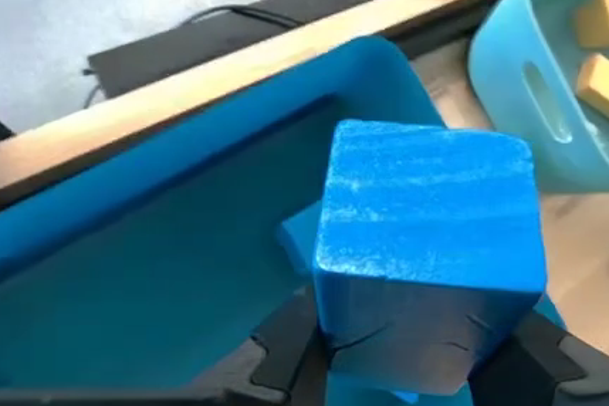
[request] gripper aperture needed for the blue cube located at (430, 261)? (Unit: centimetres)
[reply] 3.2 cm
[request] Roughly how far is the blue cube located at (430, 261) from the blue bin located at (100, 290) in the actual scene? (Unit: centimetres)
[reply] 20.7 cm
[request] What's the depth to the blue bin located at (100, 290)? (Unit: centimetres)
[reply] 22.0 cm
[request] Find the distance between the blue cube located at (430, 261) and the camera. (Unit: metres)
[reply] 0.063 m
